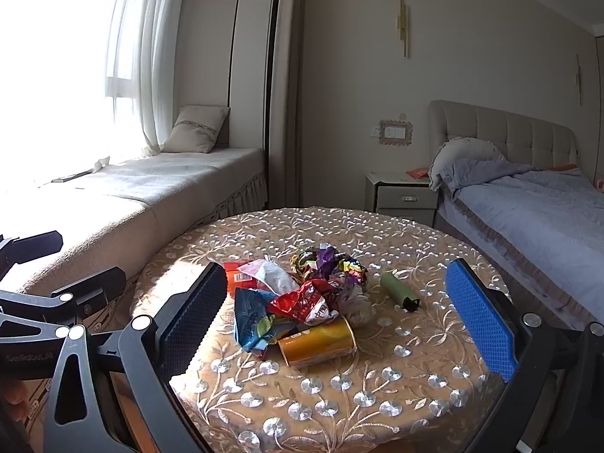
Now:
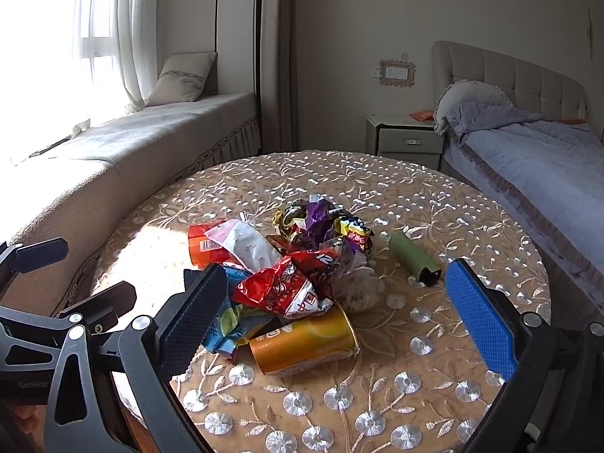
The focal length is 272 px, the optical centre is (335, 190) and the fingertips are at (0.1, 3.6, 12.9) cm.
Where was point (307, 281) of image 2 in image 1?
[322, 298]
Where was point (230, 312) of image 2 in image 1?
[266, 320]
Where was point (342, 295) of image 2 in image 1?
[344, 313]
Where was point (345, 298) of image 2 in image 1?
[346, 315]
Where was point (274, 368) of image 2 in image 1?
[296, 359]
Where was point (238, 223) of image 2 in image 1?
[265, 262]
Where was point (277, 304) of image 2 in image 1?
[300, 313]
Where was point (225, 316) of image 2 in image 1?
[261, 323]
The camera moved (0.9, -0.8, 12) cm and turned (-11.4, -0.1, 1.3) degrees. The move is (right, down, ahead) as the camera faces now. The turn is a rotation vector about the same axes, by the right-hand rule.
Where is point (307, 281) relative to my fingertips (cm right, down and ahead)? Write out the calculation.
Same point in image 1: (322, 298)
Lens distortion: too large to triangulate
Depth ≈ 21.5 cm
Right of the camera ≈ -2.3 cm
Down from the camera ≈ 7.5 cm
Offset = (right, down, depth) - fingertips = (-2.3, 7.5, 21.5) - (0.1, 3.6, 12.9) = (-2.4, 3.9, 8.6) cm
Between the fingers? no
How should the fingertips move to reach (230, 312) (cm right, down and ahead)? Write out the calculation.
Same point in image 1: (266, 320)
Lens distortion: large, but it mostly cancels out here
Corrected for the turn = (266, 320) rotated by (11.4, 0.1, -1.3) degrees = (273, 260)
Shift in y = 260 - 312 = -52 px
Pixels from centre = 260 - 190 = 70 px
Depth = (focal length * move down - pixels from centre * move ahead) / shift = (272 * (-0.8) - 70 * 12) / (-52) = (-217.6 - 840) / (-52) = -1057.6 / (-52) = 20.3 cm
Right of the camera ≈ -9.0 cm
Down from the camera ≈ 10.4 cm
Offset = (right, down, depth) - fingertips = (-9.0, 10.4, 20.3) - (0.1, 3.6, 12.9) = (-9.1, 6.8, 7.4) cm
Between the fingers? no
